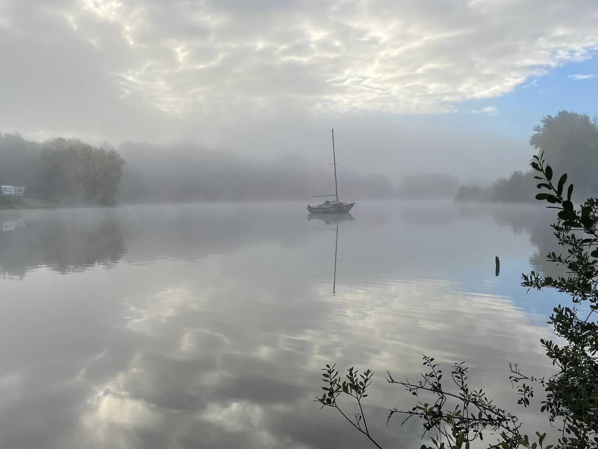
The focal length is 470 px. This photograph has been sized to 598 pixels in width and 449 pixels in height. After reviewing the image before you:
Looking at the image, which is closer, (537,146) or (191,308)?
(191,308)

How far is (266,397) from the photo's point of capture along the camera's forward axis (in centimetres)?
583

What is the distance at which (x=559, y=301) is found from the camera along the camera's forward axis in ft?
33.6

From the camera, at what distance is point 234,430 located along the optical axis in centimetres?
508

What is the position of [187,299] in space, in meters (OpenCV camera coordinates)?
(-2.62, 1.78, 11.31)

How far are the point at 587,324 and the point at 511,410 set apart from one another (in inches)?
103

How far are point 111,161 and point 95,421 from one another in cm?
7634

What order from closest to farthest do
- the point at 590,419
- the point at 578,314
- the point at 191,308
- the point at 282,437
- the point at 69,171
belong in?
the point at 590,419 < the point at 282,437 < the point at 578,314 < the point at 191,308 < the point at 69,171

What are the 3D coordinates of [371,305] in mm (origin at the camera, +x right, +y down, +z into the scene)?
(1661, 1840, 10668)

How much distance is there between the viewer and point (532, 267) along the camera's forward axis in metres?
15.4

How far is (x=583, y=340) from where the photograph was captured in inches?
117

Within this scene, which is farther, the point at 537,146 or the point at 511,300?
the point at 537,146

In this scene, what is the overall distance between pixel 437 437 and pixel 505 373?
2.15 m

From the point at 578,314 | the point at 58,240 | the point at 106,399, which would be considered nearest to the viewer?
the point at 106,399

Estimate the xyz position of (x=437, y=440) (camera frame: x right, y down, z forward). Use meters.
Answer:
(1.34, 2.07, 4.47)

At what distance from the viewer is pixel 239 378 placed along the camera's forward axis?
6.48m

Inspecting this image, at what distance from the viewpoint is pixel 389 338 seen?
318 inches

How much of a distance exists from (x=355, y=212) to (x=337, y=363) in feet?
221

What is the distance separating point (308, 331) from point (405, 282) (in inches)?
222

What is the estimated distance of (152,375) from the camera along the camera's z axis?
6614 millimetres

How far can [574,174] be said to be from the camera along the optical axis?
7282 centimetres

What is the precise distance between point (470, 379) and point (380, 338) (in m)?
2.11

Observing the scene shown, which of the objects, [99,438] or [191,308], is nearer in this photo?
[99,438]
